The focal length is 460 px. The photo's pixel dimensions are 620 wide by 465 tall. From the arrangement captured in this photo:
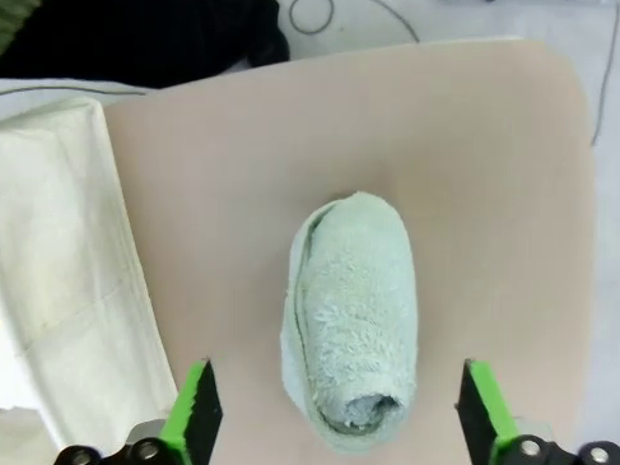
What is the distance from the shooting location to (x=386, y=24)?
1090mm

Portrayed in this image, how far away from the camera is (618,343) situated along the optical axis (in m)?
1.200

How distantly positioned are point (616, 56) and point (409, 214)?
1.134 meters

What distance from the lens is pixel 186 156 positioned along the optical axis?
0.307 metres

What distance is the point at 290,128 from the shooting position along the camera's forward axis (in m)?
0.293

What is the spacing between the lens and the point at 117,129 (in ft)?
1.014

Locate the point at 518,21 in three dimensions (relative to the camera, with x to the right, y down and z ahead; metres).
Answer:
(0.530, -0.551, 1.022)

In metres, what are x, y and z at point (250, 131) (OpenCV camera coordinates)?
(-0.039, -0.066, 0.297)

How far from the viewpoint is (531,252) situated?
29.0cm

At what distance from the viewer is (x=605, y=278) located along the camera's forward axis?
3.799 ft

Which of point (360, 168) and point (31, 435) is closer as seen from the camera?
point (360, 168)

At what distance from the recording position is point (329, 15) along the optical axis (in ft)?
3.632

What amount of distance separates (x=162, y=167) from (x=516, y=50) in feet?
0.817

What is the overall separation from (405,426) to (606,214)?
3.602 feet

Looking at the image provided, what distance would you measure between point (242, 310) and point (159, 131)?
0.141 m

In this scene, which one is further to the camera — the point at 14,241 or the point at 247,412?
the point at 247,412

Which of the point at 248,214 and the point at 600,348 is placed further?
the point at 600,348

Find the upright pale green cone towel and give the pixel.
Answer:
(352, 314)
